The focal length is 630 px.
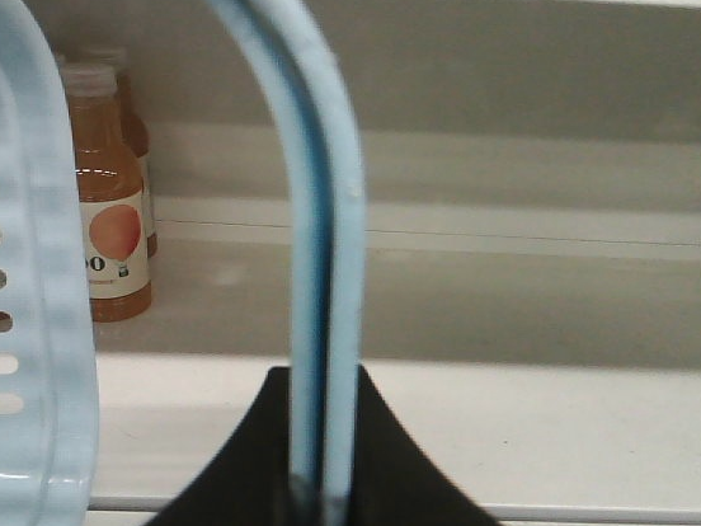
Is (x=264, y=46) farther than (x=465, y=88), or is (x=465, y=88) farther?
(x=465, y=88)

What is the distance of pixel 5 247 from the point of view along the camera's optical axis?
0.21 metres

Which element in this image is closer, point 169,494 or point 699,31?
point 169,494

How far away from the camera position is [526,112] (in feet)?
1.99

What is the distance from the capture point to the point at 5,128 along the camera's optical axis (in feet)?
0.63

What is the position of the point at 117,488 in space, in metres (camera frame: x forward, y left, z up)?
(0.349, 0.130, -0.126)

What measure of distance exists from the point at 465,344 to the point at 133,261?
0.880 feet

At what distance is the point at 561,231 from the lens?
66.3 cm

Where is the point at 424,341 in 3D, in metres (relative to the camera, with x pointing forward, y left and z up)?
(0.502, -0.059, -0.062)

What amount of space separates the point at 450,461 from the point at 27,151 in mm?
295

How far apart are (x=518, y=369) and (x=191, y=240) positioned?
33.3 cm

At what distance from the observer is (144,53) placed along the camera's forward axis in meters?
0.54

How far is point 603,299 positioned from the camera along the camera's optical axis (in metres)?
0.58

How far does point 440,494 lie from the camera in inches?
2.99

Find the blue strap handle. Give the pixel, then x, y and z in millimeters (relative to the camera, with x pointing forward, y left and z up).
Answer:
[320,253], at (91, 4, 1)

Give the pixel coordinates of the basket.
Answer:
(5, 329)

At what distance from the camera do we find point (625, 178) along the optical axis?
2.101ft

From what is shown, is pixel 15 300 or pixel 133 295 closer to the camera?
pixel 15 300

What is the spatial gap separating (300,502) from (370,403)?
2.4 centimetres
